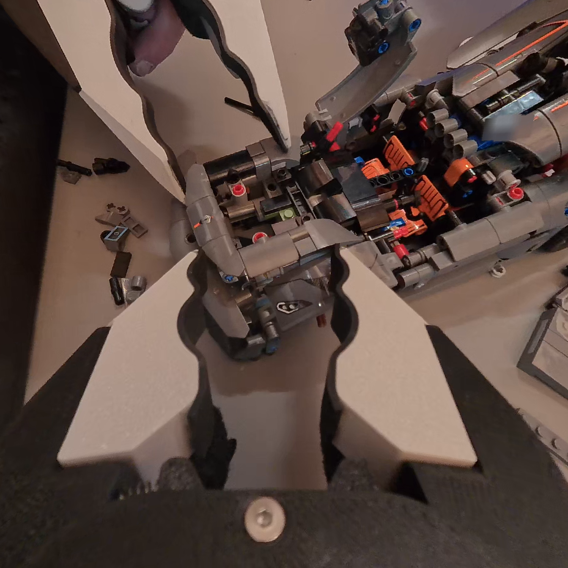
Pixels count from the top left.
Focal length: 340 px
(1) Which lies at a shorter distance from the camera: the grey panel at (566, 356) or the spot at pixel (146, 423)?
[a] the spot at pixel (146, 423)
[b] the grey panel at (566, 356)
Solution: a
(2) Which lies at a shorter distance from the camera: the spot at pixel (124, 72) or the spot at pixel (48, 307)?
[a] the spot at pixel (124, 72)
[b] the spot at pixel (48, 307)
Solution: a
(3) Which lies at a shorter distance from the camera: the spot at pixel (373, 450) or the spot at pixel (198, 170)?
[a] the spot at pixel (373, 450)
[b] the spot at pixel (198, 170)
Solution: a
